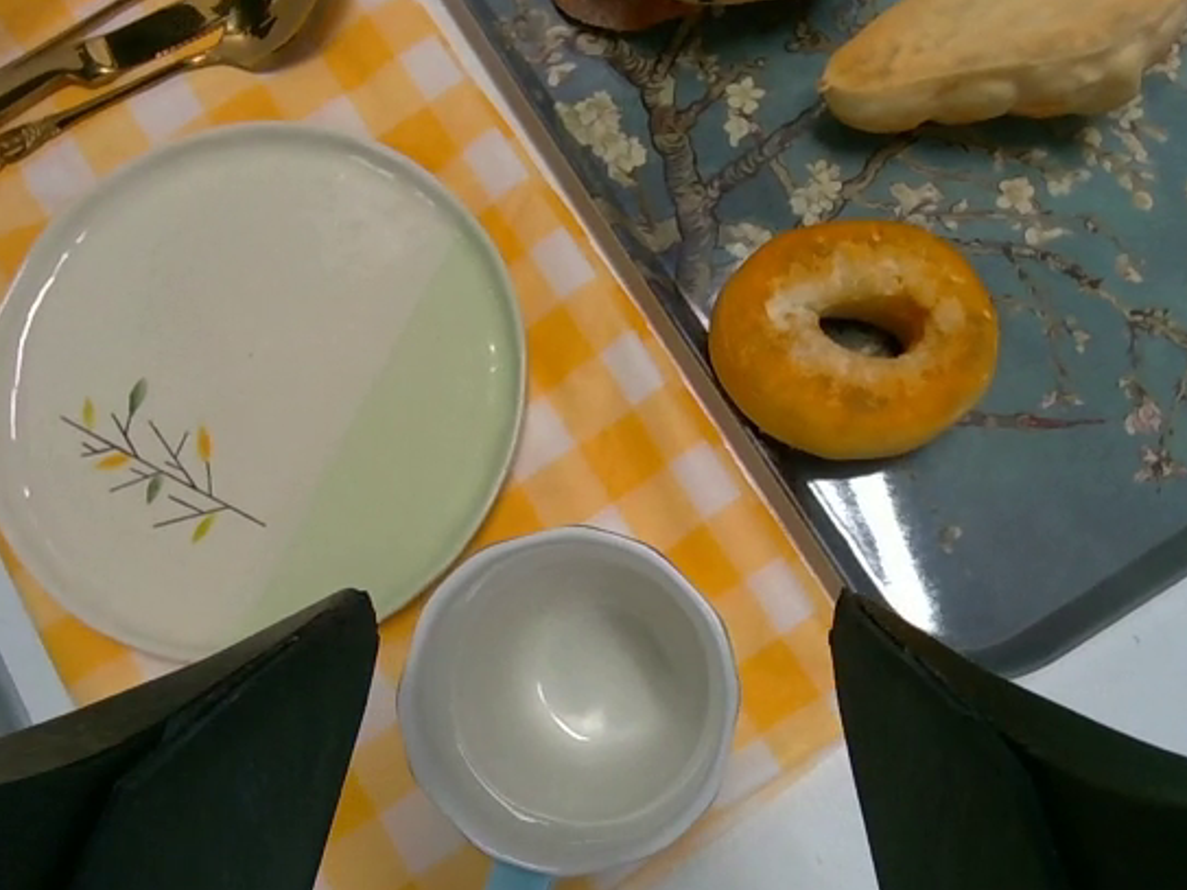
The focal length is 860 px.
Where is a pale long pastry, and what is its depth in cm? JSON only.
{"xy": [991, 47], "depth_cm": 29.2}
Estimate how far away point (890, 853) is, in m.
0.116
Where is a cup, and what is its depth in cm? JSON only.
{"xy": [569, 698], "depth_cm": 27.3}
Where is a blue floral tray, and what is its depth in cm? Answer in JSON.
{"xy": [1166, 438], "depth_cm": 31.6}
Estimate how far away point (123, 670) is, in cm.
31.2
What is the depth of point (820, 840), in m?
0.304
